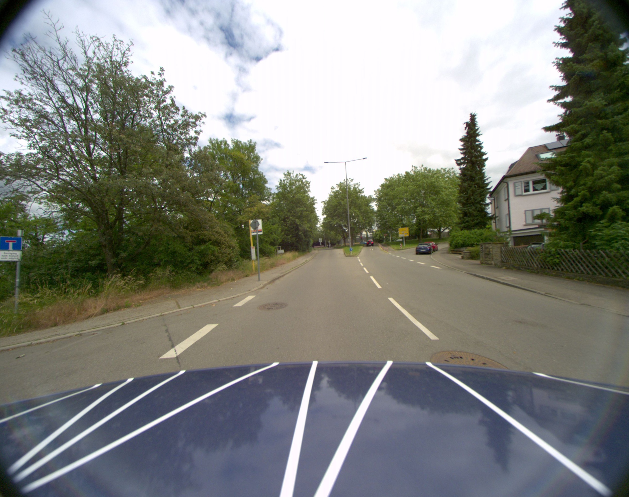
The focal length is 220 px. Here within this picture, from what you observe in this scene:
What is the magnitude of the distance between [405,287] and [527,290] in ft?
12.3

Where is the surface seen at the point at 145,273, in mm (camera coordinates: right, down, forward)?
(-7077, 920, 9179)

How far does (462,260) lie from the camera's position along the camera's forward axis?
17299mm

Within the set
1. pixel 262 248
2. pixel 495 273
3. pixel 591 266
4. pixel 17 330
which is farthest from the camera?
pixel 262 248

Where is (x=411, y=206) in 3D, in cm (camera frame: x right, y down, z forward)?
(2181, -1020, 5027)

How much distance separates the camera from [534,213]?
20517 mm

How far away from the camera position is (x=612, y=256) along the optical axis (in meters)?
6.63

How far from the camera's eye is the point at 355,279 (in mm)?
10775

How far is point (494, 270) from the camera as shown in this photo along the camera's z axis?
11.5 m

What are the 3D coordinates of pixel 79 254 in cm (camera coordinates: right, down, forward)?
(-881, 13, 826)

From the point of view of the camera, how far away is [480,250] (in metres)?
14.2

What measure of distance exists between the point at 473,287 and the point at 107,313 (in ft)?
40.1

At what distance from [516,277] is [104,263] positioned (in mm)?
16269

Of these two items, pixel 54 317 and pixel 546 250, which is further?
pixel 546 250

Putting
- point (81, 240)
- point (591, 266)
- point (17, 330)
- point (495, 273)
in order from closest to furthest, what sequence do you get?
point (17, 330) → point (591, 266) → point (81, 240) → point (495, 273)

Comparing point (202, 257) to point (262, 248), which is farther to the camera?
point (262, 248)

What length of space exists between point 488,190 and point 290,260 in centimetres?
2414

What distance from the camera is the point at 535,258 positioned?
30.8 ft

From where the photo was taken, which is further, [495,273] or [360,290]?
[495,273]

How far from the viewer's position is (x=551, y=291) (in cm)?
692

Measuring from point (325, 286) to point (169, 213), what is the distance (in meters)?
7.16

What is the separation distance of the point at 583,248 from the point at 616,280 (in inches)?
81.6

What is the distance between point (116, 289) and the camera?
6.96 m
